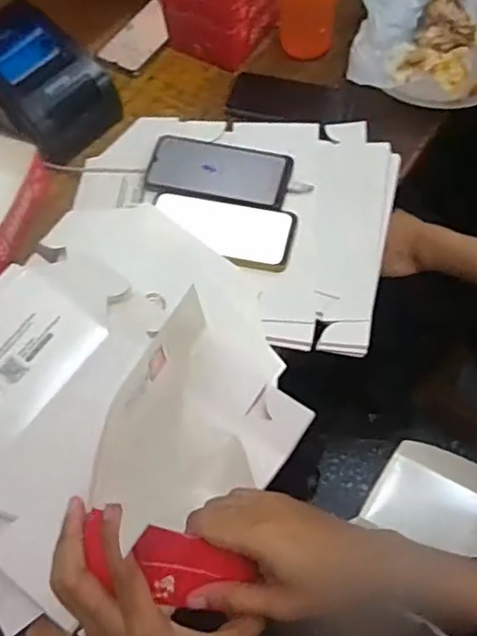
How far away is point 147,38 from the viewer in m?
0.889

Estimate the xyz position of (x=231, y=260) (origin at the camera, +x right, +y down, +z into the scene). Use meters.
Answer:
(-0.008, -0.061, 0.659)

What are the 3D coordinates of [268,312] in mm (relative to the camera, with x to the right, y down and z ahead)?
(32, -5, 637)

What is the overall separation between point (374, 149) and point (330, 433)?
25.19 inches

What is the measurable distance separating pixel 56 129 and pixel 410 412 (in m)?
0.808

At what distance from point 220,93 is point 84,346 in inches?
16.15

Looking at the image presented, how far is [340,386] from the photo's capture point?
119.0cm

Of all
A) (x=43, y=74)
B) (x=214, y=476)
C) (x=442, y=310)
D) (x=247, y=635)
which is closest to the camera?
(x=247, y=635)

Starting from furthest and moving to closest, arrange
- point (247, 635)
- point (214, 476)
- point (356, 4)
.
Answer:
point (356, 4) > point (214, 476) > point (247, 635)

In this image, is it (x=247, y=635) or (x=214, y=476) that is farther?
(x=214, y=476)

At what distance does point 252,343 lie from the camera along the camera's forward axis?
623mm

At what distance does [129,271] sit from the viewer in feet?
2.136

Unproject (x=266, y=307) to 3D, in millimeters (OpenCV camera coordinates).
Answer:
(30, -11, 640)

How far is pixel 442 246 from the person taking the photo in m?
0.750

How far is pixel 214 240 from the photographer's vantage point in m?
0.668

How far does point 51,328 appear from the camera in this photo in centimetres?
62.3

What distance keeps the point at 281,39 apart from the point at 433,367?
806 millimetres

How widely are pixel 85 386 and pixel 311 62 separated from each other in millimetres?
544

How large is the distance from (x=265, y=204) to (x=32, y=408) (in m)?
0.342

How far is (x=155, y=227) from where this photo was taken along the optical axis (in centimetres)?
68.2

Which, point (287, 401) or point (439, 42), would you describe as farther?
point (439, 42)

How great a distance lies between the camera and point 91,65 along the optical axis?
78.5 centimetres

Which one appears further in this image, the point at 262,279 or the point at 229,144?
the point at 229,144
